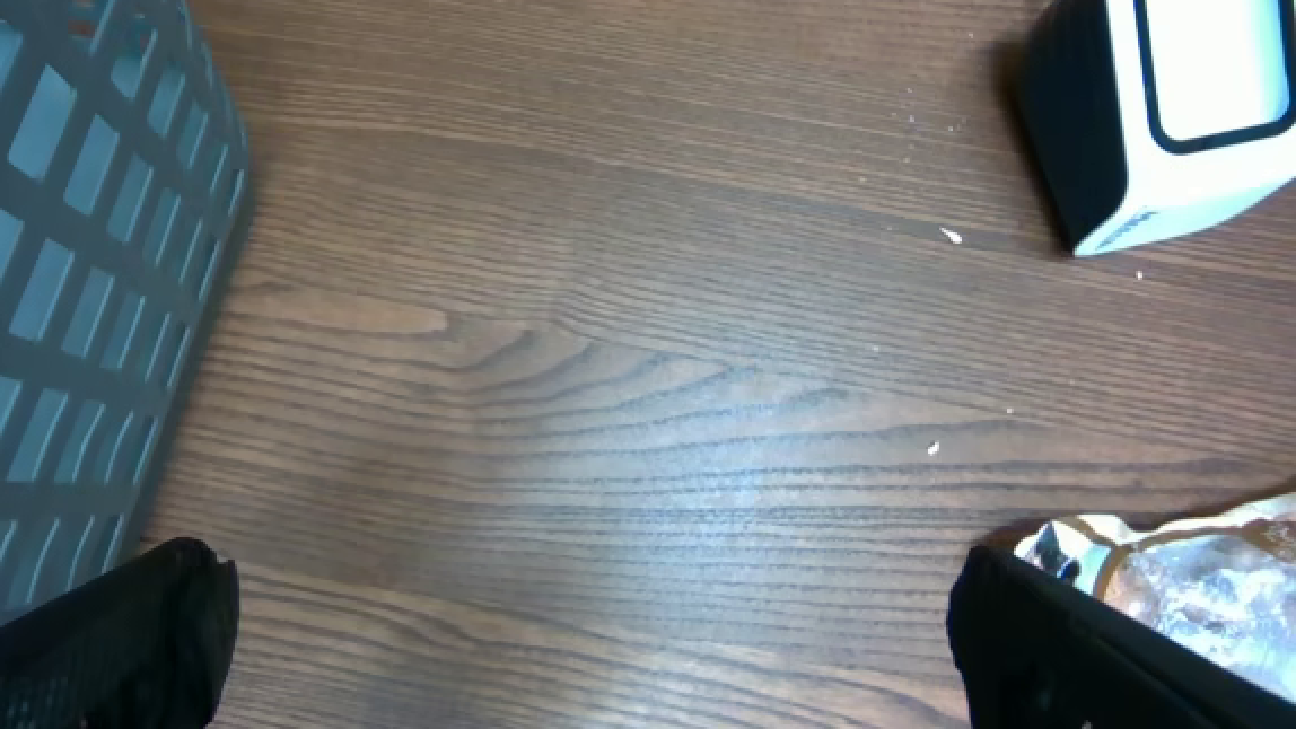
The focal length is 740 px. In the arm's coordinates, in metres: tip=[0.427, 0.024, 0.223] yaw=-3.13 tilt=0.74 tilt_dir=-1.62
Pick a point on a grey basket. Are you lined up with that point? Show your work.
Grey basket: at (55, 199)
Going straight down, the gripper lands at: (543, 550)
Offset right in the image ≈ -0.129 m
Offset up in the image ≈ 0.088 m
Image right, in the arm's axes = (cos(yaw), sin(yaw)) = (cos(-3.13), sin(-3.13)) = (-1.000, -0.012)
Image up, in the arm's axes = (-sin(yaw), cos(yaw)) = (0.012, -1.000)
Move = offset right * image right + offset up * image up = -0.129 * (-1.000, -0.012) + 0.088 * (0.012, -1.000) = (0.130, -0.086) m
Goal = tip + move = (0.427, 0.024) + (0.130, -0.086) = (0.557, -0.062) m
Length of the move = sqrt(0.130^2 + (-0.086)^2) = 0.156 m
Lined up (within 0.02 m)? 0.156 >= 0.02, so no
